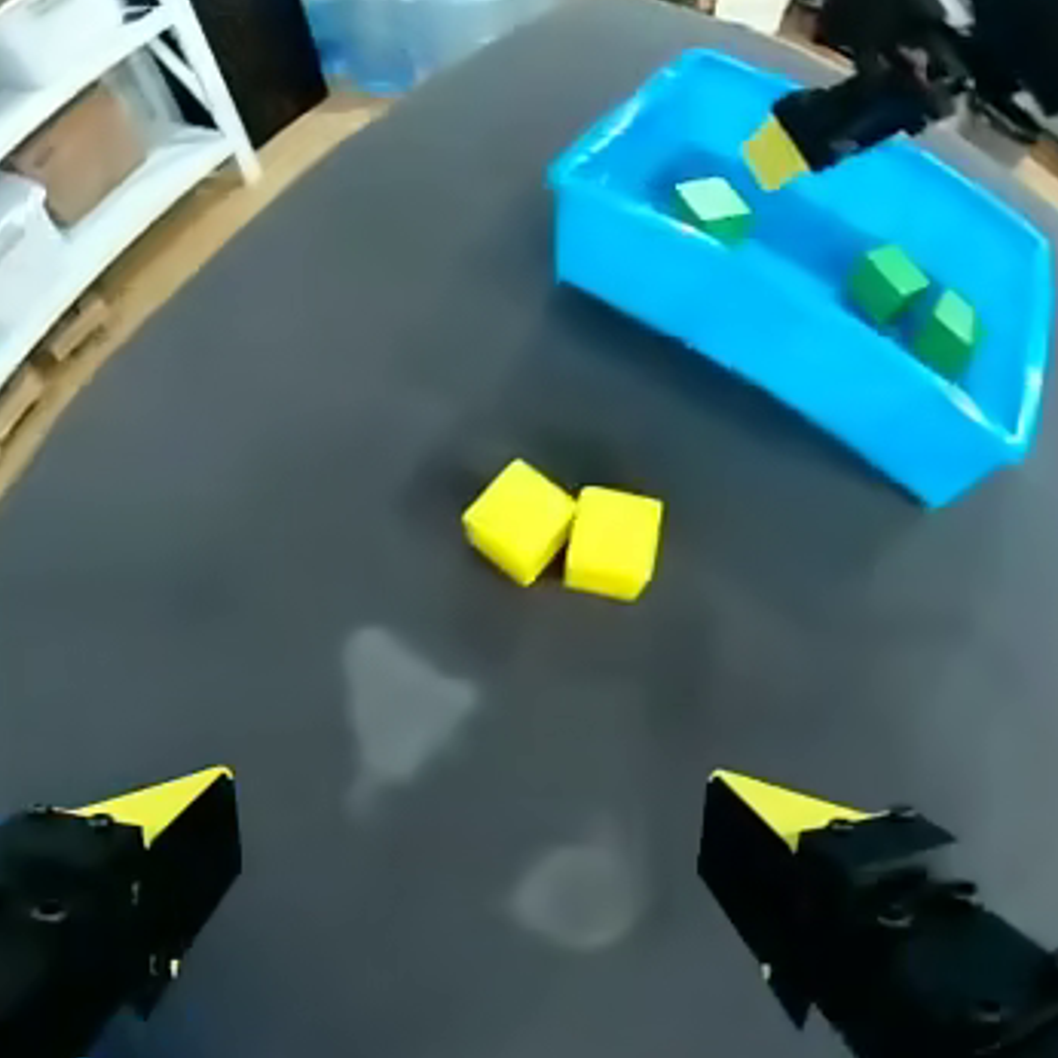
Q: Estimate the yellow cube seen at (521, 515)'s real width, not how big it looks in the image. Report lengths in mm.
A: The yellow cube seen at (521, 515): about 36 millimetres.
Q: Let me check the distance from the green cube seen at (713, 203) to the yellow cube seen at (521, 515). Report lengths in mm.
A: Estimated: 193 millimetres.
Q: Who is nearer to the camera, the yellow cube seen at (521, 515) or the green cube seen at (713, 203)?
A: The yellow cube is closer to the camera.
